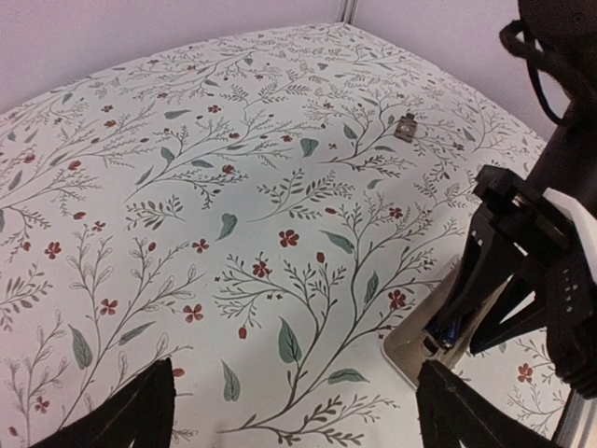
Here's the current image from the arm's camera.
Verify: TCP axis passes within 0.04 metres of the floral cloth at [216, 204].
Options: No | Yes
No
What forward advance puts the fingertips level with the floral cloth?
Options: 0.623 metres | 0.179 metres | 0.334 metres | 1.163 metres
0.179 metres
